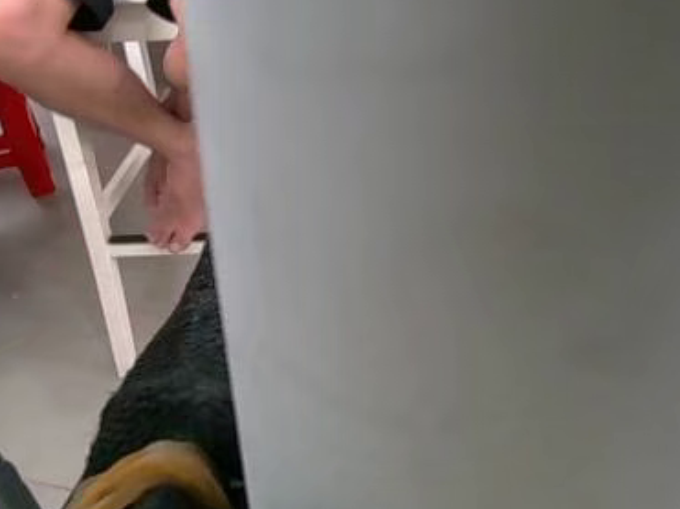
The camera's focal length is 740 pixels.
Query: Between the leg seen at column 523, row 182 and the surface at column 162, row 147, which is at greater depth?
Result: the surface at column 162, row 147
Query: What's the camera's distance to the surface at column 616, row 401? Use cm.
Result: about 5.5 cm
